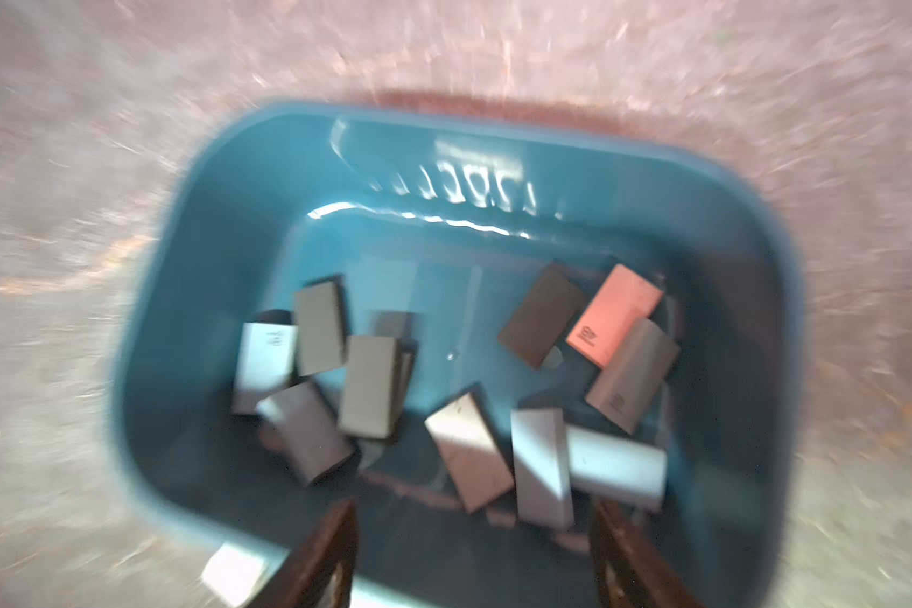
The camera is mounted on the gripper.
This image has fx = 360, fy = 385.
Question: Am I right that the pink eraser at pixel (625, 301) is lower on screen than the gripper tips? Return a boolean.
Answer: False.

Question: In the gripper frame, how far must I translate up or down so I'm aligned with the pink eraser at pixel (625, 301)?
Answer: Up 16 millimetres.

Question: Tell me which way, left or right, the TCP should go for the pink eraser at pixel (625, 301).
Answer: Right.

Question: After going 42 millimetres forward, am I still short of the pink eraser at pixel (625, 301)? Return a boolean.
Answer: True

